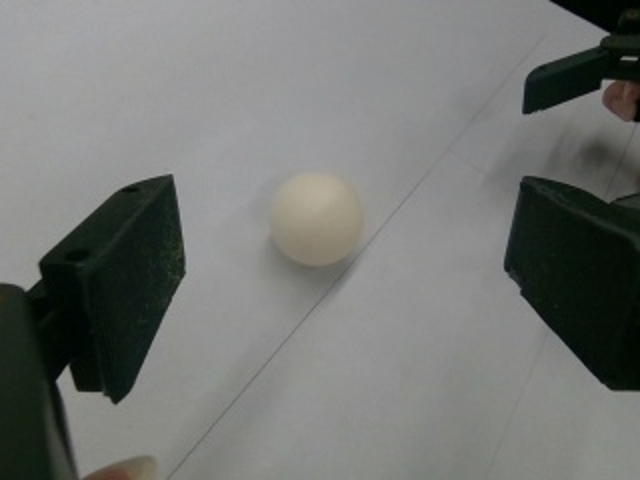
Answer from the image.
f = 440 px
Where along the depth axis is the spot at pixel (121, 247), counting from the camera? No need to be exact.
It's about 8 cm away.
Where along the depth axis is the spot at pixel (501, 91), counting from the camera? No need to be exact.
It's about 30 cm away.
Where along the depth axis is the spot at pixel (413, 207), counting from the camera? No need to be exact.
It's about 23 cm away.
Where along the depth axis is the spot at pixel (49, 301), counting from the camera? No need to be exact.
It's about 7 cm away.
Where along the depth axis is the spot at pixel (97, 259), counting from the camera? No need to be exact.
It's about 7 cm away.
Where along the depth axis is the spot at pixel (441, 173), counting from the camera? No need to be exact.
It's about 25 cm away.
